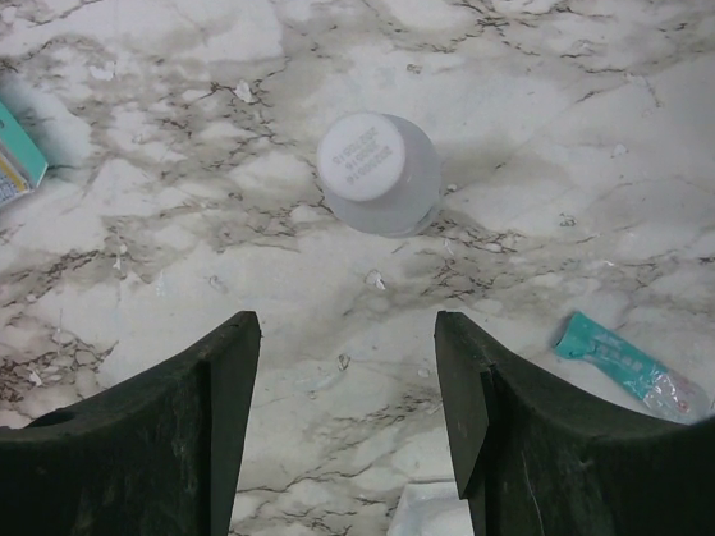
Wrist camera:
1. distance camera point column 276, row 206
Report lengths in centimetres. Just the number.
26.6
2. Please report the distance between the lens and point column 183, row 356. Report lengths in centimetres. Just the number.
10.9
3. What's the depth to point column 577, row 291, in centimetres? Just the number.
23.8
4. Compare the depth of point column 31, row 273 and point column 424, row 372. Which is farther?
point column 31, row 273
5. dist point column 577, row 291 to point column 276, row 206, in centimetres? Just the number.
15.6
